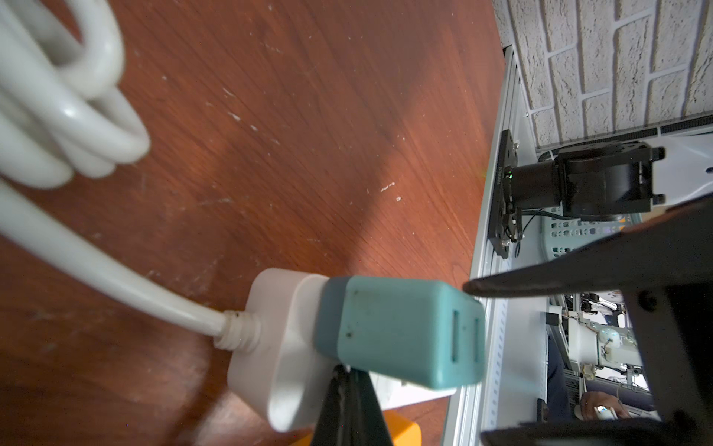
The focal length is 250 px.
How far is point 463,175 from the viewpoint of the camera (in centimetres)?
27.8

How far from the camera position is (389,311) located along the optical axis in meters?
0.070

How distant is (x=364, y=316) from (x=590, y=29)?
0.633 metres

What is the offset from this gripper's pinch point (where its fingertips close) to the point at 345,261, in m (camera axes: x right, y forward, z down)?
(-0.004, 0.047, -0.033)

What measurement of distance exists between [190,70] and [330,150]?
2.61 inches

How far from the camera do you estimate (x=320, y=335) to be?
0.272 feet

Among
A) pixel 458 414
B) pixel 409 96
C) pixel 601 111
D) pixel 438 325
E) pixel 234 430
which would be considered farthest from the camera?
pixel 601 111

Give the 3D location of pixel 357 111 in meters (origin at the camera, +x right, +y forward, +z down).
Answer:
(0.003, 0.150, -0.065)

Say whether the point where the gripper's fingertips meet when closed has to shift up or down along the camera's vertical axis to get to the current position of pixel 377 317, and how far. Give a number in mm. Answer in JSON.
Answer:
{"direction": "up", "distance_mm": 26}

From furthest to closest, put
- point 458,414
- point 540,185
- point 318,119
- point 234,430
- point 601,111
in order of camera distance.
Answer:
point 601,111, point 540,185, point 458,414, point 318,119, point 234,430

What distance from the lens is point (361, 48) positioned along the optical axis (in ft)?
0.504

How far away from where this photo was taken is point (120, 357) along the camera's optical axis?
75 mm

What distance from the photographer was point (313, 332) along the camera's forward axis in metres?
0.085

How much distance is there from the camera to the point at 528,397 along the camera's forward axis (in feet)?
1.564

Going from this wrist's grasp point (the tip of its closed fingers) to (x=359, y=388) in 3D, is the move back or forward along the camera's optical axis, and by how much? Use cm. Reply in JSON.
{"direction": "back", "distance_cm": 2.0}

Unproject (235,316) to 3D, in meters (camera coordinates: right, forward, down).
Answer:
(-0.040, 0.085, 0.028)

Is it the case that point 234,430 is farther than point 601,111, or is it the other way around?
point 601,111

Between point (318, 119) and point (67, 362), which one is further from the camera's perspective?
point (318, 119)

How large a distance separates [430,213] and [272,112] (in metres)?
0.154

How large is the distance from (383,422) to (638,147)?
0.397m

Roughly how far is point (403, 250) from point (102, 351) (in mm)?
159

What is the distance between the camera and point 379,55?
167 millimetres

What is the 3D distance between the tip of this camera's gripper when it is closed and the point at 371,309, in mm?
36

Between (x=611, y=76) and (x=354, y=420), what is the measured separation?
0.710 meters

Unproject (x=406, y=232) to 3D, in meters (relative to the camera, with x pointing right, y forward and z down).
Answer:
(0.041, 0.188, 0.004)

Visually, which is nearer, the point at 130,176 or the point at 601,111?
the point at 130,176

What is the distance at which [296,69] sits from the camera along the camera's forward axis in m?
0.120
